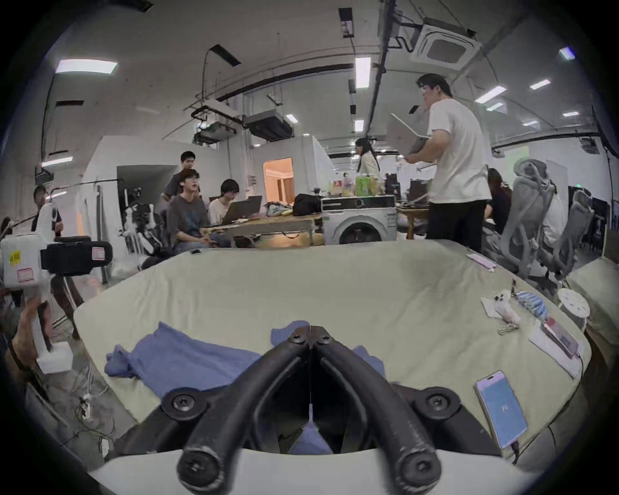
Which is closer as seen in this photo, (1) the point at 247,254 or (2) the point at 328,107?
(1) the point at 247,254

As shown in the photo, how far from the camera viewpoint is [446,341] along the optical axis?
0.920ft

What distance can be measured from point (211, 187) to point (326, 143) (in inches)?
202.85

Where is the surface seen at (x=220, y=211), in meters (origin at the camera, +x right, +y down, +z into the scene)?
(-1.022, -0.409, 1.914)

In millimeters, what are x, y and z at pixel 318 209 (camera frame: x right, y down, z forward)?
(68, -301, 1417)

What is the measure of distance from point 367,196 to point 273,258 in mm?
843

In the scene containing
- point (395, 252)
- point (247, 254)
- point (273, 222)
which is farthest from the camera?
point (273, 222)

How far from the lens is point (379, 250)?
3.099ft

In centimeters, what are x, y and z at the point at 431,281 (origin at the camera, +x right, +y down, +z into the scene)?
(41.9, 11.5, 53.2)

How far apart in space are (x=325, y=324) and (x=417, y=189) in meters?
1.498

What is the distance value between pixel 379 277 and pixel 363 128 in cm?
791.1

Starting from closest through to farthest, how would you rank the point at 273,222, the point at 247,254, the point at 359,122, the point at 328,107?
the point at 247,254, the point at 273,222, the point at 359,122, the point at 328,107

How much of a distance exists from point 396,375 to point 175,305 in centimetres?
67.5

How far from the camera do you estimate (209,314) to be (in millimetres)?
476

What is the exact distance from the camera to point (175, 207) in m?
1.427

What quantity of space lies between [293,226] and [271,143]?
580.4 cm

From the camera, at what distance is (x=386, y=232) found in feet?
4.439

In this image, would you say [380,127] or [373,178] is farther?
[380,127]

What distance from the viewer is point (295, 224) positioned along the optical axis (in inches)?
56.18

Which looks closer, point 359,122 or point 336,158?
point 359,122

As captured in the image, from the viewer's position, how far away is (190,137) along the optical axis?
4.593 metres

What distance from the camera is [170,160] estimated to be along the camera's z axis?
3.683 m

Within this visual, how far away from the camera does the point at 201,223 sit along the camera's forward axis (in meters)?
1.696
